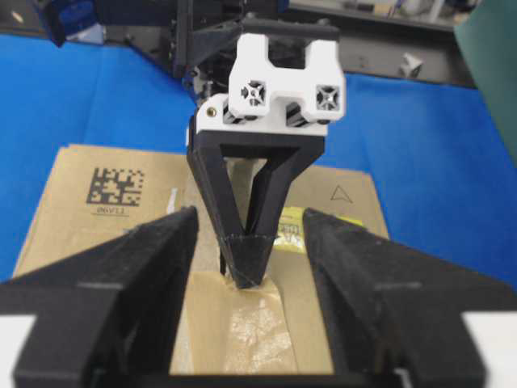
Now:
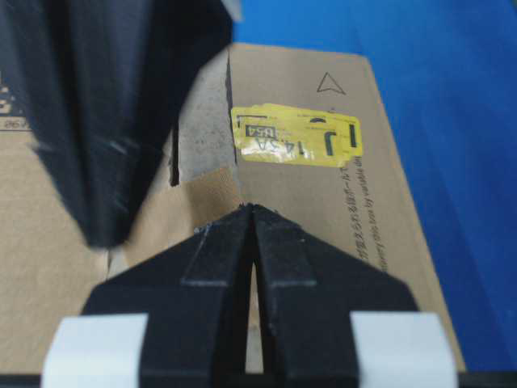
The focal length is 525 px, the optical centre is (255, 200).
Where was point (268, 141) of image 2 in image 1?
[293, 236]
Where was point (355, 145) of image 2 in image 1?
hidden
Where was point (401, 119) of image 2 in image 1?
[398, 224]
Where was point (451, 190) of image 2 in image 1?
hidden
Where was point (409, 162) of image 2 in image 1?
hidden
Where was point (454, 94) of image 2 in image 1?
[443, 207]
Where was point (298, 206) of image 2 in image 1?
[314, 285]
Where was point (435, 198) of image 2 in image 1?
hidden
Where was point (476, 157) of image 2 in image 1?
[460, 260]
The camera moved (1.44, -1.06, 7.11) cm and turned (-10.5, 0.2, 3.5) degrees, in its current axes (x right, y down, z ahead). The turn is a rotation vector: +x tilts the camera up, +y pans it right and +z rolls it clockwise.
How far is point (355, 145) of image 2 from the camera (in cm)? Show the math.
In image 1: hidden, so can't triangulate
Depth ≈ 23.6 cm
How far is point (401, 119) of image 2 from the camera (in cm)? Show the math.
In image 1: (398, 224)
Lens distortion: small
Without the rotation = (398, 224) rotated by (10.5, -0.2, -3.5) degrees = (396, 119)
Parallax in x = 396 − 401 = -5 px, too small to triangulate
Depth ≈ 40.6 cm
